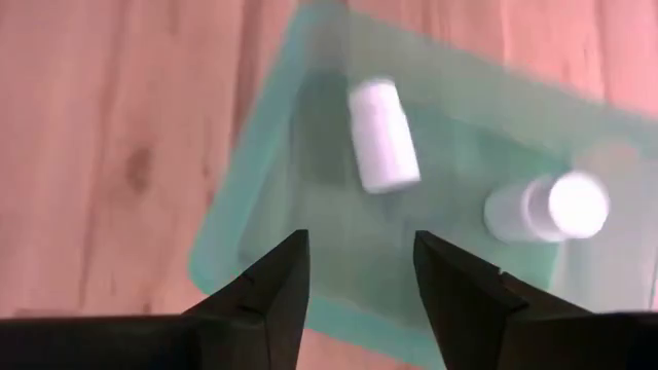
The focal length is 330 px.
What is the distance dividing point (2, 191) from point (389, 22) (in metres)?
0.308

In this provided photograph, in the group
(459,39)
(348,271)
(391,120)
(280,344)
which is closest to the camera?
(280,344)

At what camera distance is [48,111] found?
24.1 cm

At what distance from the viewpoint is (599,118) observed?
27.1cm

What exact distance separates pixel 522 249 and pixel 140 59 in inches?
12.63

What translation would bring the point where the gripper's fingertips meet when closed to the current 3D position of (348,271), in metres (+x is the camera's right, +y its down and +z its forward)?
(0.000, 0.041, 0.128)

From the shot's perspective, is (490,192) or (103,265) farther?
(490,192)

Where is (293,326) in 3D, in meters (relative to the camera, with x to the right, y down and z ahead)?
(-0.010, 0.034, 0.082)

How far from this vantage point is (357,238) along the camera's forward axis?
0.793 ft

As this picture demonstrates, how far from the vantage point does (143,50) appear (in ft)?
0.830

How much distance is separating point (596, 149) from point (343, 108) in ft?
0.673

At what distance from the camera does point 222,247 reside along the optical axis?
23.4 centimetres

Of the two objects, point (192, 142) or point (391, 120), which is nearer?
point (391, 120)

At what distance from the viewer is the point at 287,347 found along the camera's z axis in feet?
0.253

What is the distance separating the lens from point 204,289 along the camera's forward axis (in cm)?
22.9

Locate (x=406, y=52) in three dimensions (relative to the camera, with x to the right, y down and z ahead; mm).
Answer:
(58, -107, 268)

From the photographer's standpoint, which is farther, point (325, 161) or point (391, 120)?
point (325, 161)

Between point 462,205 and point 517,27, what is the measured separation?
16.1 cm

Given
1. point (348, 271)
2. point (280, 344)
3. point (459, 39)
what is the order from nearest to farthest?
1. point (280, 344)
2. point (348, 271)
3. point (459, 39)

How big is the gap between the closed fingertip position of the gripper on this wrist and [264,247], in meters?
0.142

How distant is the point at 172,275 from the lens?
9.03 inches

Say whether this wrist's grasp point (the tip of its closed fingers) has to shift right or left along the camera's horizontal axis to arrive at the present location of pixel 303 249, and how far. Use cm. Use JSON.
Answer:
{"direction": "left", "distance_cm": 1.9}

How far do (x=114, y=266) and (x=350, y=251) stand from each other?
162 millimetres

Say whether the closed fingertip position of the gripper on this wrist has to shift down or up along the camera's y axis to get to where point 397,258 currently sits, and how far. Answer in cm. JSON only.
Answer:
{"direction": "down", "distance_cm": 3.3}

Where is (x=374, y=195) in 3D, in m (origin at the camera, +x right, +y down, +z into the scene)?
(0.030, 0.006, 0.248)

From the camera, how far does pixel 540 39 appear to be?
279 millimetres

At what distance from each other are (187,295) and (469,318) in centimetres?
20.7
